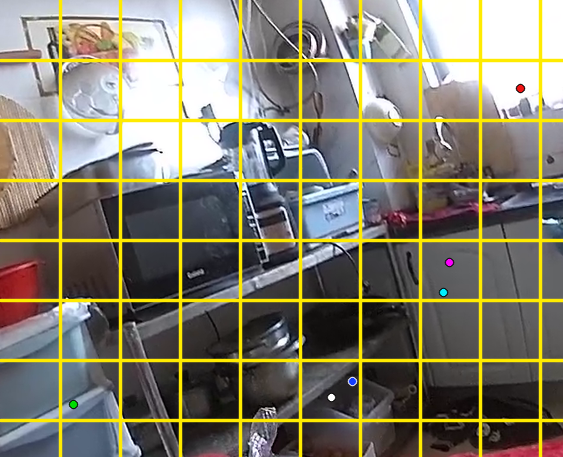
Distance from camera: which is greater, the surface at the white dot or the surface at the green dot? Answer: The surface at the white dot
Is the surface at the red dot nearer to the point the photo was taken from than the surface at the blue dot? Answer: No
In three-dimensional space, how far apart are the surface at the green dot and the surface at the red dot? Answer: 2.16 m
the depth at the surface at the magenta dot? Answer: 1.86 m
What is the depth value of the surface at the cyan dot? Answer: 1.89 m
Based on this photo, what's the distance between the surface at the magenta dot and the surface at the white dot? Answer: 0.66 m
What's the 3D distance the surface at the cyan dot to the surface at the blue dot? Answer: 0.49 m
